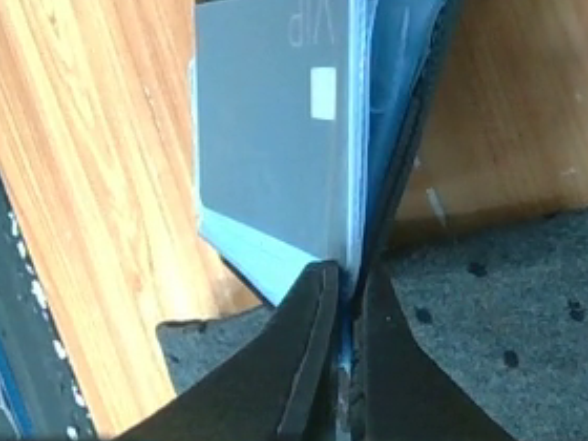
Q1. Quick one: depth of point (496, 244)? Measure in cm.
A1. Roughly 17.7 cm.

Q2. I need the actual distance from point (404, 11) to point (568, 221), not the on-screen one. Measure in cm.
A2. Roughly 5.3 cm.

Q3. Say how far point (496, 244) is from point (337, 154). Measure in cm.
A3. Roughly 5.0 cm.

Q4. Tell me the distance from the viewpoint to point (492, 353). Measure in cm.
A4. Roughly 19.0 cm.

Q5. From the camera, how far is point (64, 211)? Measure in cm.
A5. Roughly 32.3 cm.

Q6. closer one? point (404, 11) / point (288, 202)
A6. Point (404, 11).

